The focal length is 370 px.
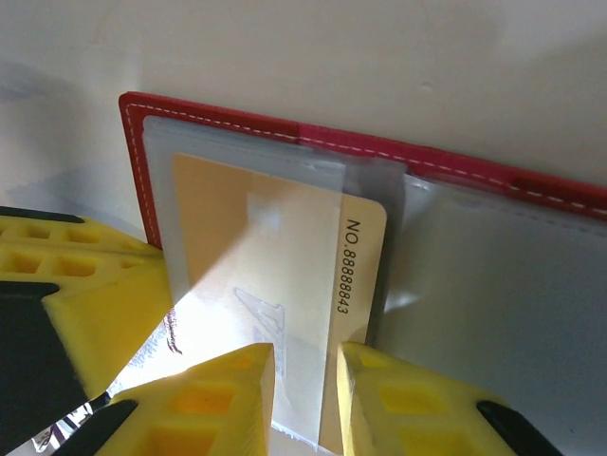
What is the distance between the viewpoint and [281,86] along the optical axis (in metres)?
0.081

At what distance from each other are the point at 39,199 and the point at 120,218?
0.067 metres

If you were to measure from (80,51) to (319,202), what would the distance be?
93 millimetres

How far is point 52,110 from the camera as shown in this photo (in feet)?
0.448

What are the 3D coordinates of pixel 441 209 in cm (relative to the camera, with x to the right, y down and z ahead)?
(2.6, -0.3, 6.9)

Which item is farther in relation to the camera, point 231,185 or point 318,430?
point 318,430

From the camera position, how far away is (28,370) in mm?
93

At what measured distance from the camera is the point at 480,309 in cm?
7.3

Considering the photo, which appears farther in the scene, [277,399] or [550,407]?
[277,399]

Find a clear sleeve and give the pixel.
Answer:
[303,313]

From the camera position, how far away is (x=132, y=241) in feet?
0.412

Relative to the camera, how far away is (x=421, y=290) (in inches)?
3.09

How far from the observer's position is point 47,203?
173 millimetres

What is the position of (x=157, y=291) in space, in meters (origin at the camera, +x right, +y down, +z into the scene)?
(-0.046, 0.020, 0.118)

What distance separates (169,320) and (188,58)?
94 mm

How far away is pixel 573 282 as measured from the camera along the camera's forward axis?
0.062 metres

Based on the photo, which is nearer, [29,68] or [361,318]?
[361,318]

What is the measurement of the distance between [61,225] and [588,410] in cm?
14.9
